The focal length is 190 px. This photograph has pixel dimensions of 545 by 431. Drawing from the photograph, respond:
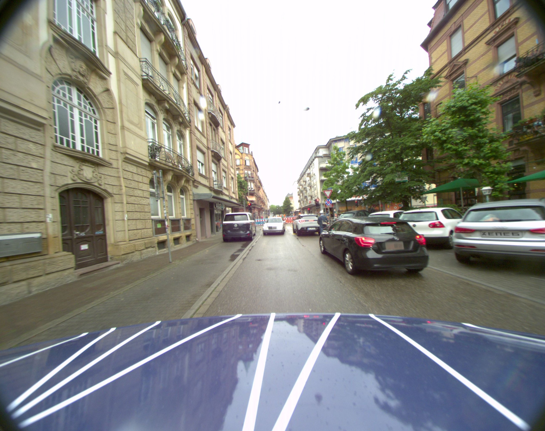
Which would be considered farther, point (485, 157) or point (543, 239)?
point (485, 157)

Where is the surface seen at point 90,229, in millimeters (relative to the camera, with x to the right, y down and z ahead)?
(-5904, 377, 6170)

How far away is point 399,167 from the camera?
15957 millimetres

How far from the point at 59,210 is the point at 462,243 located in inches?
421

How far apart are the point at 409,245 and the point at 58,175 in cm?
900

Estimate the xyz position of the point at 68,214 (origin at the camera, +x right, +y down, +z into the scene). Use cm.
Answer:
(-716, -11, 667)

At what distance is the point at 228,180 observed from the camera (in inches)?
930

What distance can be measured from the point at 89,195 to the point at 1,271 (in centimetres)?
295

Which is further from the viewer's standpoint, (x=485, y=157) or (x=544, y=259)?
(x=485, y=157)

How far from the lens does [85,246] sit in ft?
19.8

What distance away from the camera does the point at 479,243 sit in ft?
14.7

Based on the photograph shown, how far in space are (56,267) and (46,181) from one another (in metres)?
2.17

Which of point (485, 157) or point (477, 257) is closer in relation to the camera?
point (477, 257)

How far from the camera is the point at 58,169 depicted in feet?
17.0

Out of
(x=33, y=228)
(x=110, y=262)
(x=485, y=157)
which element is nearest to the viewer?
(x=33, y=228)

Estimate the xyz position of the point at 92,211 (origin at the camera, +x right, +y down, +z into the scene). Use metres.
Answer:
(-5.94, -0.19, 6.28)

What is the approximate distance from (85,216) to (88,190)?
829mm

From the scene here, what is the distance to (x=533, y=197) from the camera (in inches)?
418

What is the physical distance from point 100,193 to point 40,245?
7.76ft

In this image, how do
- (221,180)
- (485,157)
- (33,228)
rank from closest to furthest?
(33,228) → (485,157) → (221,180)

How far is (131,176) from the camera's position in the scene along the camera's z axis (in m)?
7.65

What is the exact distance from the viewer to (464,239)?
4818 millimetres

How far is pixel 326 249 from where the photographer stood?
6729 millimetres
